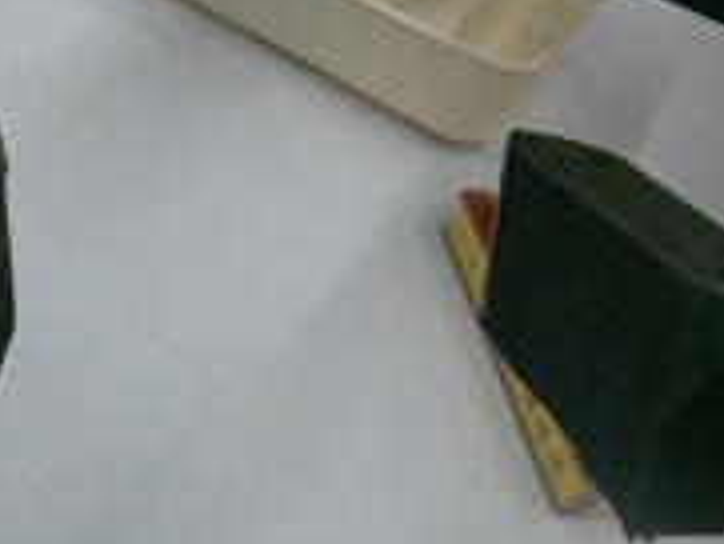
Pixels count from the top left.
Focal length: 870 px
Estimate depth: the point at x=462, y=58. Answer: 13.9 inches
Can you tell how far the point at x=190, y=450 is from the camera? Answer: 10.3 inches
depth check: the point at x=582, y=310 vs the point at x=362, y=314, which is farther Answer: the point at x=362, y=314
